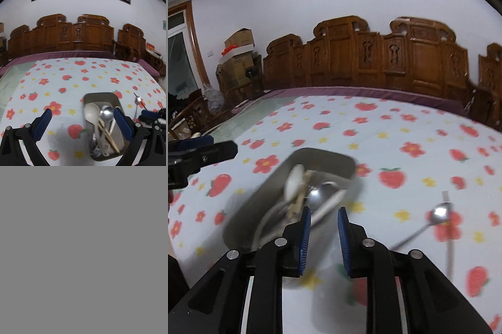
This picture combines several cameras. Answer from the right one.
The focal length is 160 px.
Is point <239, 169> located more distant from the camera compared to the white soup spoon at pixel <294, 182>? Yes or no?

Yes

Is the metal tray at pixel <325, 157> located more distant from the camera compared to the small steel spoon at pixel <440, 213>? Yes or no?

Yes

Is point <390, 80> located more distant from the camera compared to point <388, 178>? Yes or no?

Yes

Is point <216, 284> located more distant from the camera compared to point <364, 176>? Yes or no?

No

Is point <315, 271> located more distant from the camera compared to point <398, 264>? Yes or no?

Yes

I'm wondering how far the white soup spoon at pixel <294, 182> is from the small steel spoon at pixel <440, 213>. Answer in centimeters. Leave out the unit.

23.8

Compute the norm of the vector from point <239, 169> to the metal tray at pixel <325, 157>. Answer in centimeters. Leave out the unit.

24.2

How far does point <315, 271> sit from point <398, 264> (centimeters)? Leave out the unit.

14.5

